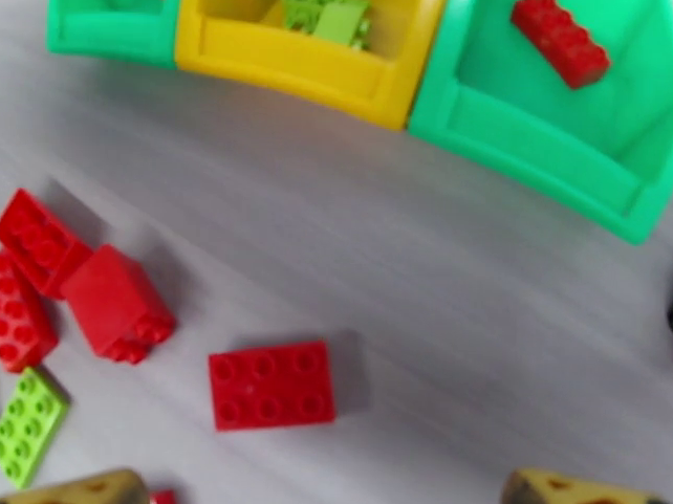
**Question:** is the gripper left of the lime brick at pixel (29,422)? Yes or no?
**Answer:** No

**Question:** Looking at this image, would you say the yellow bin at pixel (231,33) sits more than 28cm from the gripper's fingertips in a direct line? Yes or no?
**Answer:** No

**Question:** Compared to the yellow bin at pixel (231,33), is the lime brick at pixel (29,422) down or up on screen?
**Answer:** Down

